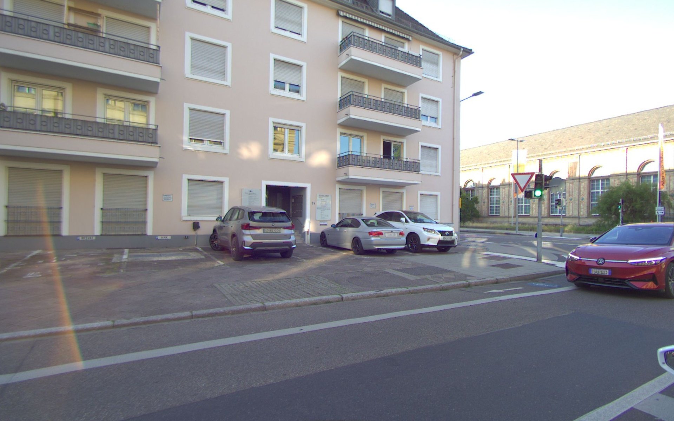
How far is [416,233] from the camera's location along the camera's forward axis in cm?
1359

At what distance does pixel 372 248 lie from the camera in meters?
13.9

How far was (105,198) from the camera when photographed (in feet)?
40.0

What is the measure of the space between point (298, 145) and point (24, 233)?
1016cm

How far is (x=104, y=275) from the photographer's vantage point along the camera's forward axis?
7642mm

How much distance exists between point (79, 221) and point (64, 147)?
100 inches

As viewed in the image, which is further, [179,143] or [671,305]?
[179,143]

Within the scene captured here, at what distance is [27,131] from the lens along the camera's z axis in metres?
10.1

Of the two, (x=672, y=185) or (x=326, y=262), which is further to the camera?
(x=672, y=185)

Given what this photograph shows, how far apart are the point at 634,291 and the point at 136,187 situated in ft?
48.9

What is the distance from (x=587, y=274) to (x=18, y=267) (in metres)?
13.2

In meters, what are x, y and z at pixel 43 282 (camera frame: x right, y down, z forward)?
(-5.86, 1.32, 6.83)

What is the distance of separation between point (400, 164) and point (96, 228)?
42.9ft

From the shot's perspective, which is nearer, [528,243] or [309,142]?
[309,142]

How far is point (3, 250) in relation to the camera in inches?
407

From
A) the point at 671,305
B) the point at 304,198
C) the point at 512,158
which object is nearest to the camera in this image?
the point at 671,305

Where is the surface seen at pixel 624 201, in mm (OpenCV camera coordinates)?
(29338, -1158, 35623)

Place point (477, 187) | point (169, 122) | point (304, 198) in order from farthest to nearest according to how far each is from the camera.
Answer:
point (477, 187) > point (304, 198) > point (169, 122)

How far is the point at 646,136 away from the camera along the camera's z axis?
122 ft

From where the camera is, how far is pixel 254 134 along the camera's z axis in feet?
48.4

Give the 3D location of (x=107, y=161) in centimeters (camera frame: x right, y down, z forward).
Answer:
(-816, -173, 1214)

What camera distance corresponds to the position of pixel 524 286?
26.7ft

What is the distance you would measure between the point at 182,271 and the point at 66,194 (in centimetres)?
655
